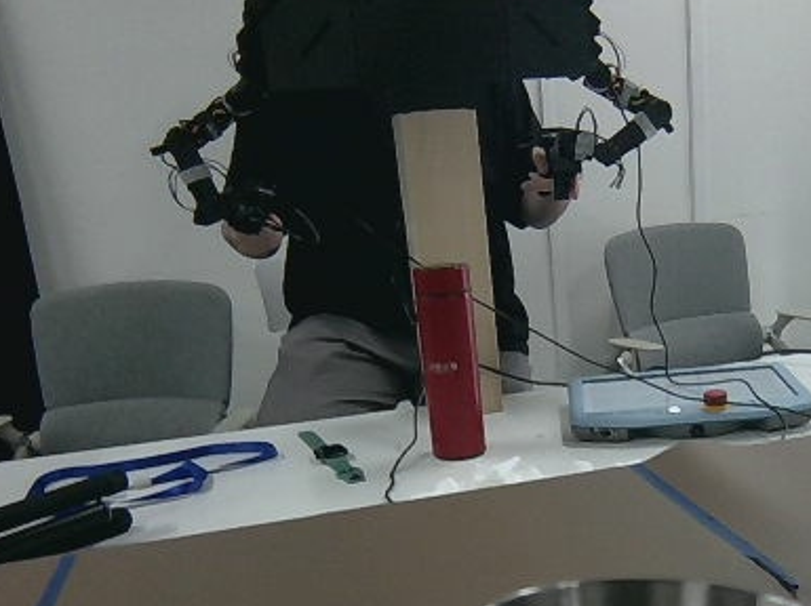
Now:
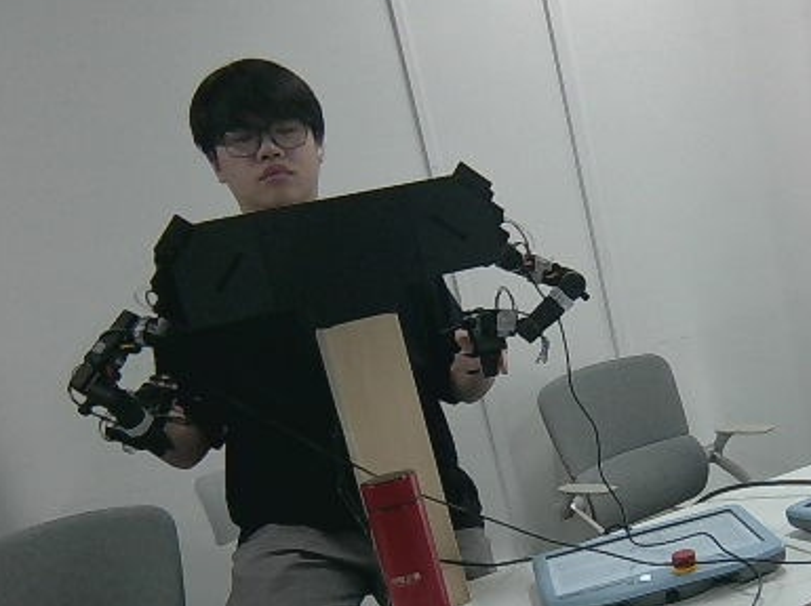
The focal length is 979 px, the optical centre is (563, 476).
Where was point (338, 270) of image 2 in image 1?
[424, 50]
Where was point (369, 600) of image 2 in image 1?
[405, 403]
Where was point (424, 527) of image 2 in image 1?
[468, 321]
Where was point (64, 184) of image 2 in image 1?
out of view
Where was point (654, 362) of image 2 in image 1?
[727, 233]
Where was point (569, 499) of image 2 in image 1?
[618, 353]
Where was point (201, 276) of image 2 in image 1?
[288, 32]
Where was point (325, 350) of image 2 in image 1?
[399, 137]
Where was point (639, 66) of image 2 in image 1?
out of view
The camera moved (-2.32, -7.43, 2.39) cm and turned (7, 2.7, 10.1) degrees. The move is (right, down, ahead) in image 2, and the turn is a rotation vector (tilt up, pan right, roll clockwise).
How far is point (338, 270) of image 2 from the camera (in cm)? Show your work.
In image 1: (424, 50)
Lens distortion: small
Corrected for the turn = (424, 50) rotated by (-7, -2.7, -10.1) degrees = (324, 215)
Parallax in y = 215 − 270 = -55 px
Pixels from centre = 215 − 476 = -261 px
Depth = (focal length × move down − pixels from centre × move ahead) ÷ parallax = (979 × (-7.43) − (-261) × 2.39) ÷ (-55) = (-7273.97 − (-623.79)) ÷ (-55) = -6650.18 ÷ (-55) = 120.9 cm
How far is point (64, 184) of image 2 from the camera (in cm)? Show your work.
In image 1: out of view, so can't triangulate
Estimated depth ≈ 222.3 cm
